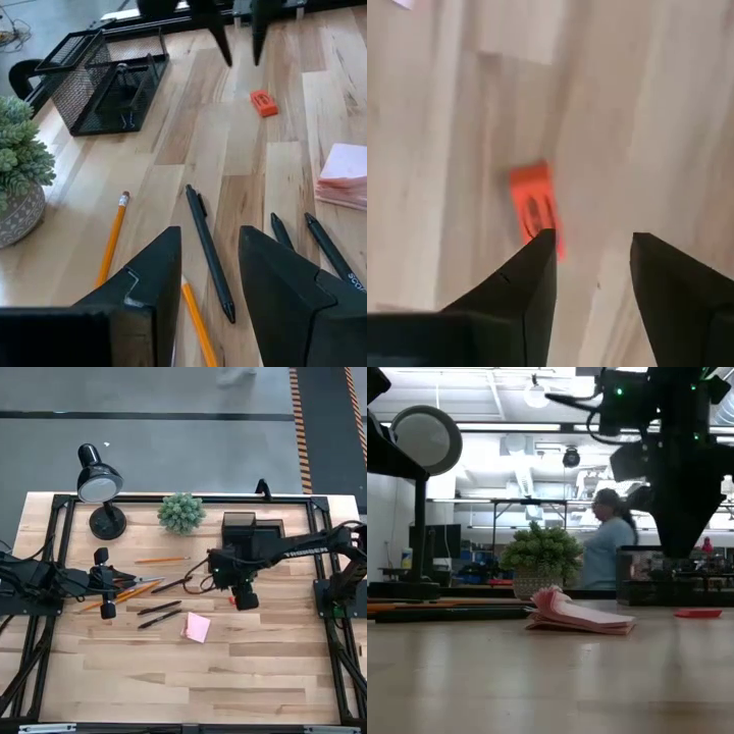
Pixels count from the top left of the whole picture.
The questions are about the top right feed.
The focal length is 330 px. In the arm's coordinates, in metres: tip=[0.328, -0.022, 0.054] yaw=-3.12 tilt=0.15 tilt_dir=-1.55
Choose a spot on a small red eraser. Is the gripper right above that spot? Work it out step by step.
Small red eraser: at (537, 208)
Going straight down, the gripper lands at: (585, 196)
Gap right in the picture ≈ -0.025 m
Gap up in the picture ≈ -0.005 m
Picture right, in the arm's axes = (cos(yaw), sin(yaw)) = (cos(-3.12), sin(-3.12)) = (-1.000, -0.022)
Picture up, in the arm's axes = (-sin(yaw), cos(yaw)) = (0.022, -1.000)
Move = gap right × picture right + gap up × picture up = -0.025 × (-1.000, -0.022) + (-0.005) × (0.022, -1.000) = (0.025, 0.006) m
Target = tip + move = (0.328, -0.022) + (0.025, 0.006) = (0.353, -0.016) m
Distance to move = √(0.025² + 0.006²) = 0.026 m
Lined up (within 0.02 m)? 0.026 ≥ 0.02, so no
